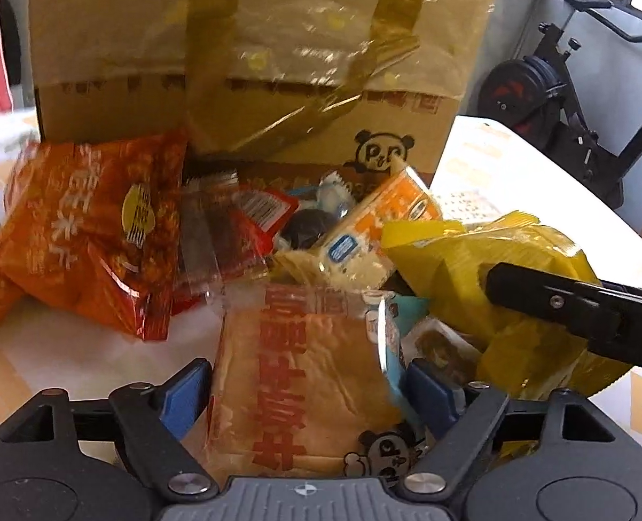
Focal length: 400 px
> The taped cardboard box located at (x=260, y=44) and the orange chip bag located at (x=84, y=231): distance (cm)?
approx. 14 centimetres
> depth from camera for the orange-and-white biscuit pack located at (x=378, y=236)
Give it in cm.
approx. 21 centimetres
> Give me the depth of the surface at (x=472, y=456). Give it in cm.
approx. 7 centimetres
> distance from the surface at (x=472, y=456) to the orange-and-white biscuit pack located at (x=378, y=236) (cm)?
approx. 15 centimetres
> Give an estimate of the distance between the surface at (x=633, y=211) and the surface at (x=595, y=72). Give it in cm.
approx. 64 centimetres
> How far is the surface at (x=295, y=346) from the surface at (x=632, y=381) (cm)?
approx. 25 centimetres
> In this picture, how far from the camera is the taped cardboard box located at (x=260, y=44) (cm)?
approx. 21 centimetres
